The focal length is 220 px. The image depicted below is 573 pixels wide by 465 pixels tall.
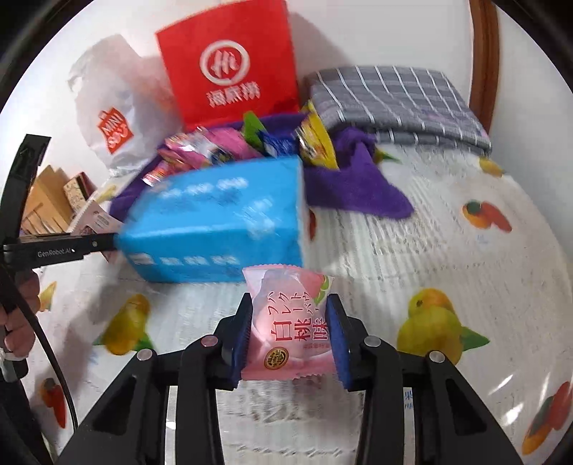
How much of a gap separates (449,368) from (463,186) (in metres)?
0.26

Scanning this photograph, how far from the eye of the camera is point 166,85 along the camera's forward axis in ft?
1.09

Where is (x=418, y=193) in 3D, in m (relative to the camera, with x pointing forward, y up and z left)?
(0.213, 0.056, -0.142)

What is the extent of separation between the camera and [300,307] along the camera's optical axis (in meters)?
0.10

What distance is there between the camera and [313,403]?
102 mm

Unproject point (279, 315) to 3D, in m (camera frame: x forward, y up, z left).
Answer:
(0.097, -0.033, 0.006)

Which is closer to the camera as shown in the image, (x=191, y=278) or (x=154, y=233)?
(x=154, y=233)

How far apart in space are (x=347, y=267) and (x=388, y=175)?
0.476 ft

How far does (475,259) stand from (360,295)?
12.0cm

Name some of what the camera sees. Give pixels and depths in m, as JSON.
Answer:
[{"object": "pink peach-flavour snack packet", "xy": [288, 322], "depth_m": 0.096}]

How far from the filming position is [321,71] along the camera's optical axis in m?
0.36

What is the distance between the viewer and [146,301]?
0.16 meters

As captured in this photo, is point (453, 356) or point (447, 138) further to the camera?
point (447, 138)

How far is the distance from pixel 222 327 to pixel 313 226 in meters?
0.13

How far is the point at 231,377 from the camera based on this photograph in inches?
2.50

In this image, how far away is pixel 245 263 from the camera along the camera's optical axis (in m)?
0.15

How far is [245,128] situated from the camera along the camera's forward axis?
26.3cm

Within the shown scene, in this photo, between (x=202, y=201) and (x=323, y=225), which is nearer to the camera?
(x=202, y=201)
